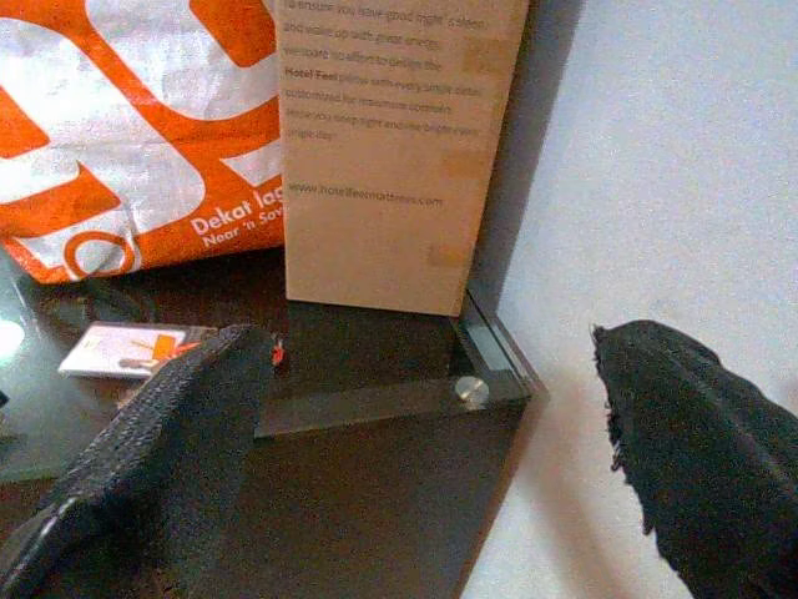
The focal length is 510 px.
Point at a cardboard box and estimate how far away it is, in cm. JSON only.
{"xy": [394, 86], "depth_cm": 33.9}
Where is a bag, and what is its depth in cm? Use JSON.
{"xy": [140, 124], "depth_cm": 38.2}
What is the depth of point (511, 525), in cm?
51.6
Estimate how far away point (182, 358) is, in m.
0.08
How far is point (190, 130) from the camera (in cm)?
39.4
